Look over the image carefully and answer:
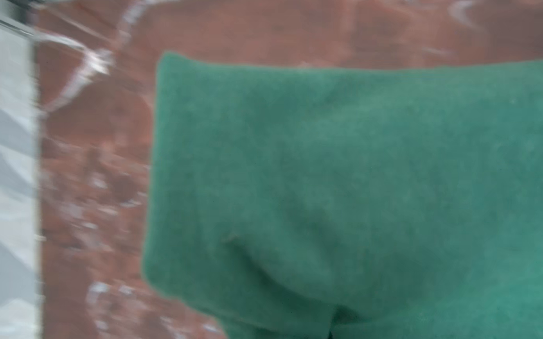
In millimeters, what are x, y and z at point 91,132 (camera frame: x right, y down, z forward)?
(-99, -18, 167)

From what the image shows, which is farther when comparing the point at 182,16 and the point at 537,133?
the point at 182,16

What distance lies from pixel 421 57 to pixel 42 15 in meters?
0.213

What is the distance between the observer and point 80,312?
16.7cm

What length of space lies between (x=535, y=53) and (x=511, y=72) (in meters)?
0.013

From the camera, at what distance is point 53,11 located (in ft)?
0.591

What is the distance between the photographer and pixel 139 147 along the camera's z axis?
0.155 metres

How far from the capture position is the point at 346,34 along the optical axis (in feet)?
0.383

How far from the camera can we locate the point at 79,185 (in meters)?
0.169

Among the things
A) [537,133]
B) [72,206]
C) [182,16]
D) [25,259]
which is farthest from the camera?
[25,259]

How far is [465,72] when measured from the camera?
3.79 inches

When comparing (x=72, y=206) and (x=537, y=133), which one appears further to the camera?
(x=72, y=206)

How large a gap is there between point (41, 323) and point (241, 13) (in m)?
0.208

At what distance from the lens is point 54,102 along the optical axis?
0.177 m

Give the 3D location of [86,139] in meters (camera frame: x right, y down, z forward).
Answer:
(-0.103, -0.015, 0.168)

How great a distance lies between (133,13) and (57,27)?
0.054 meters

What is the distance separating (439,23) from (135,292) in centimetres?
19.3

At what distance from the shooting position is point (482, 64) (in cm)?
9.6

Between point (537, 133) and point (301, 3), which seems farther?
point (301, 3)

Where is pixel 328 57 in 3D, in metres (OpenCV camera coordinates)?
(0.026, -0.046, 0.119)

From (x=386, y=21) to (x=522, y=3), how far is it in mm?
50

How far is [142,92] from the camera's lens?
0.155m

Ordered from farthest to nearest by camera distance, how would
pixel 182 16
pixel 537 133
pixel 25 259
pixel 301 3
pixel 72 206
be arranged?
pixel 25 259 > pixel 72 206 > pixel 182 16 > pixel 301 3 > pixel 537 133
